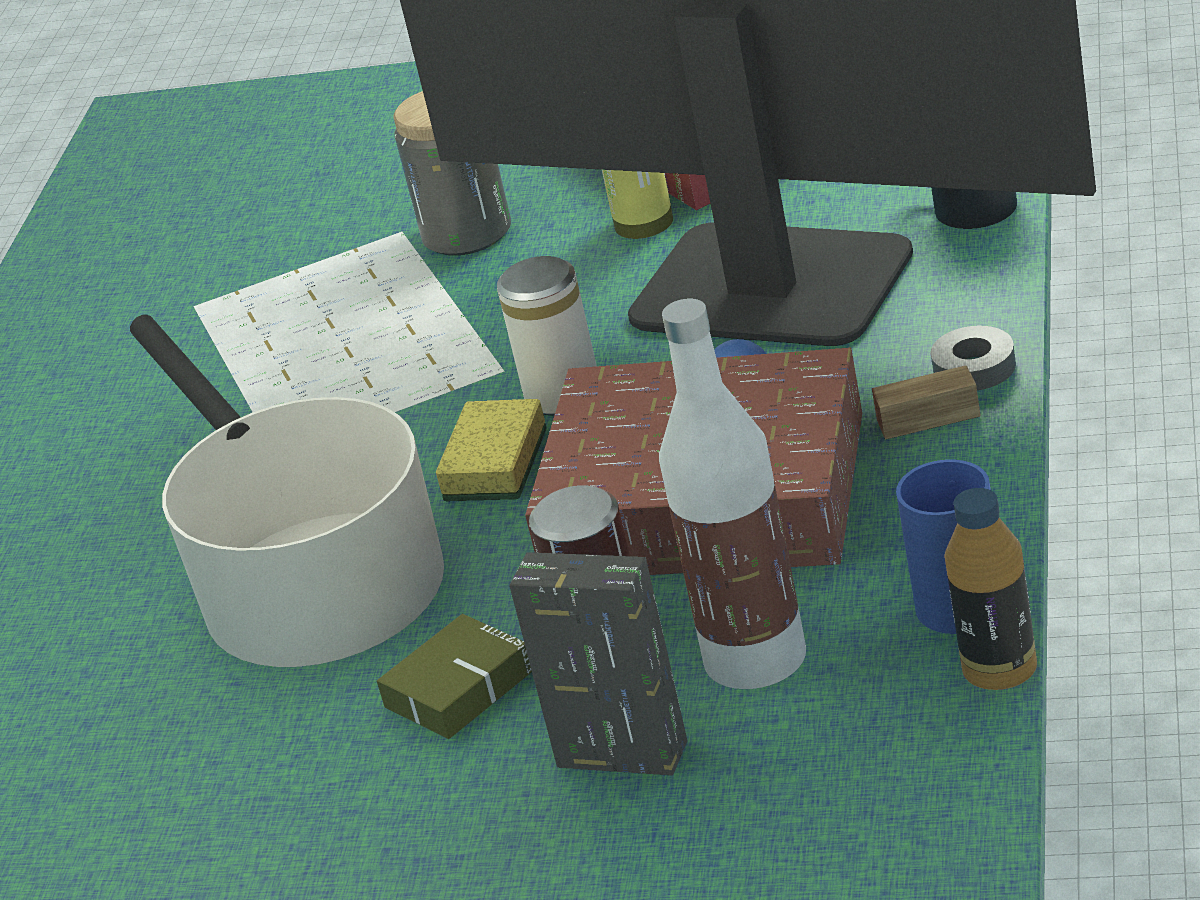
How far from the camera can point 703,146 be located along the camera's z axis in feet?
7.957

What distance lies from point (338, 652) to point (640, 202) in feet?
2.015

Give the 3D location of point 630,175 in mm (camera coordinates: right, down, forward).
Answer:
(28, -248, 2599)

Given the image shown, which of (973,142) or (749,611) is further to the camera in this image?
(973,142)

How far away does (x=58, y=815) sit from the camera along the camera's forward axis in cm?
210.7

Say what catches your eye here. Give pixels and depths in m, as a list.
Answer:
- bottle (989, 595): 1.975 m
- sponge (491, 450): 2.339 m

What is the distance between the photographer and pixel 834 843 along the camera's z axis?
1.925 metres

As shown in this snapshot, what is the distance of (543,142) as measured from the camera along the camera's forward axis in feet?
8.299

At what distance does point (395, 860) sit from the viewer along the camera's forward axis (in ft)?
6.546

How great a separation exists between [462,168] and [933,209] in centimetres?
42.8

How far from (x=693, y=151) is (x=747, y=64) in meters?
0.125

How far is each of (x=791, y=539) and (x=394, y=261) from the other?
66.6cm

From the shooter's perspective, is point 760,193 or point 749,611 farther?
point 760,193

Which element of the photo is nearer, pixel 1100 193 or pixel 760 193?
pixel 760 193

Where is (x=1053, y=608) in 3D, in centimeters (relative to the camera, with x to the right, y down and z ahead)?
(55.6, 19.4, 352.8)

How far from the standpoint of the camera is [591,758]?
79.78 inches

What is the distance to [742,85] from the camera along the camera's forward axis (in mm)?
2372

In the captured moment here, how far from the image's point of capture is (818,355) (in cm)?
229.8
